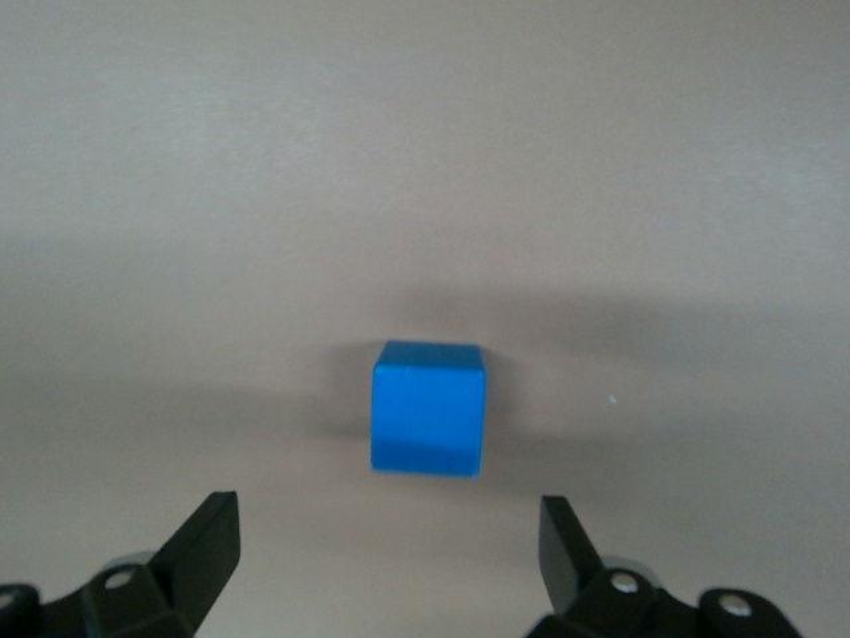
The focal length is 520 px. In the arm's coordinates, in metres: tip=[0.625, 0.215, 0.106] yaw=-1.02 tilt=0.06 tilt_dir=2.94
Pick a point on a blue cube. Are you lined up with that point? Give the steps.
Blue cube: at (428, 425)
Spot straight below the gripper: (407, 435)
Gap right in the image ~ 0.008 m
Gap up in the image ~ 0.004 m
Image right, in the arm's axes = (cos(yaw), sin(yaw)) = (cos(-1.02), sin(-1.02)) = (0.523, -0.852)
Image up, in the arm's axes = (-sin(yaw), cos(yaw)) = (0.852, 0.523)
Move = gap right * image right + gap up * image up = 0.008 * (0.523, -0.852) + 0.004 * (0.852, 0.523) = (0.008, -0.005) m
New position = tip + move = (0.625, 0.215) + (0.008, -0.005) = (0.633, 0.210) m
Distance to move = sqrt(0.008**2 + (-0.005)**2) = 0.009 m
Lined up (within 0.02 m)? 0.009 < 0.02, so yes
